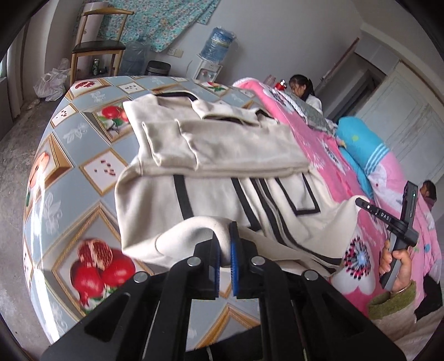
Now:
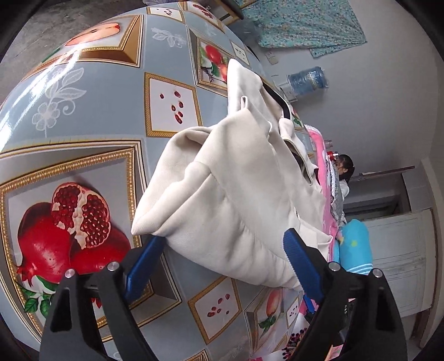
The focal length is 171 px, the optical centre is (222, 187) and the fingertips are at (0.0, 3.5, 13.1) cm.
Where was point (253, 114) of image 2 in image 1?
[157, 127]
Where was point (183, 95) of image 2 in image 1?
[106, 159]
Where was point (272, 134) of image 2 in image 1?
[185, 125]
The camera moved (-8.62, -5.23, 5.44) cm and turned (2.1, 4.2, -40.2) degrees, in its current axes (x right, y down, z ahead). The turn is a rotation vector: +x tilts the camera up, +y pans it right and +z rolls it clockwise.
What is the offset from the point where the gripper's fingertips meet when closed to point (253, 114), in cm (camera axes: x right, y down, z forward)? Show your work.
In image 1: (157, 127)
Lens distortion: too large to triangulate
Depth by eye ~ 21.9 cm
Right of the camera ~ 4.4 cm
Down from the camera ~ -10.1 cm
From the fingertips = (right, down, depth) - fingertips = (4.4, -10.1, 21.9) - (0.0, 3.5, 13.1) = (4.4, -13.6, 8.8) cm
Would closing now pinch that exact spot? no
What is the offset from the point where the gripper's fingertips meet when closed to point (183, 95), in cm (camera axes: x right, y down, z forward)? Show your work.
In image 1: (106, 159)
Lens distortion: too large to triangulate
Depth by eye ~ 15.9 cm
Right of the camera ~ -4.1 cm
Down from the camera ~ -9.6 cm
From the fingertips = (right, down, depth) - fingertips = (-4.1, -9.6, 15.9) - (0.0, 3.5, 13.1) = (-4.1, -13.1, 2.8) cm
Would closing now pinch that exact spot? no
